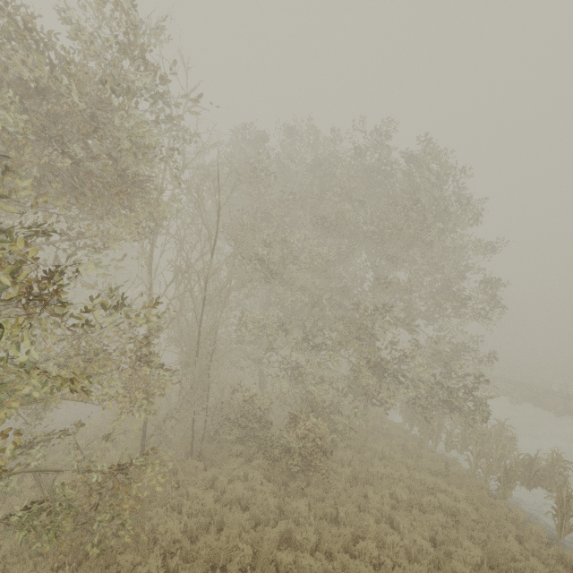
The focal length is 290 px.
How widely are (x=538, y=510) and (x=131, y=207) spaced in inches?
689

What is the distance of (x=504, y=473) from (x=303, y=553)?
28.1 ft

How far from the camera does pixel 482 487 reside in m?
11.5

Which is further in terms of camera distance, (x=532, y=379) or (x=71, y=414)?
(x=532, y=379)

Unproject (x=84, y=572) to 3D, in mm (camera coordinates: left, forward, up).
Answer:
(4512, 6402, -6392)

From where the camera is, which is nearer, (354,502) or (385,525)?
(385,525)

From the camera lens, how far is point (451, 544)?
8.30 m

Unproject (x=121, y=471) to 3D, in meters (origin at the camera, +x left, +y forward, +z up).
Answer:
(3.62, 6.28, -4.05)

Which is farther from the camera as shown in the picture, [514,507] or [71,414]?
[71,414]

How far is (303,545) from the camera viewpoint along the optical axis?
786cm

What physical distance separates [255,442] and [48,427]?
29.8 feet

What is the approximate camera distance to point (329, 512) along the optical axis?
9156 millimetres

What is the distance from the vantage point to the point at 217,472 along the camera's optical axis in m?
10.2

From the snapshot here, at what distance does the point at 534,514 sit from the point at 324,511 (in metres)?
8.33

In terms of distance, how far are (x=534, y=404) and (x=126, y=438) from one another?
30624 mm

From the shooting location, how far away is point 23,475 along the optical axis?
941 cm

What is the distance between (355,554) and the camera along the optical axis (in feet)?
25.9

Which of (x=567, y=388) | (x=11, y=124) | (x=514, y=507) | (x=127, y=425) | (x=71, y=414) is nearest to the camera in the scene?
(x=11, y=124)

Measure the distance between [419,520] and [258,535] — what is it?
17.2 ft

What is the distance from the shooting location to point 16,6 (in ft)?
15.3

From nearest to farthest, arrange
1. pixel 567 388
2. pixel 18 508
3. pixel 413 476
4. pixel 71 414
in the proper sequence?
pixel 18 508
pixel 413 476
pixel 71 414
pixel 567 388

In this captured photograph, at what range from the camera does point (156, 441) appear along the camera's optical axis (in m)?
8.67
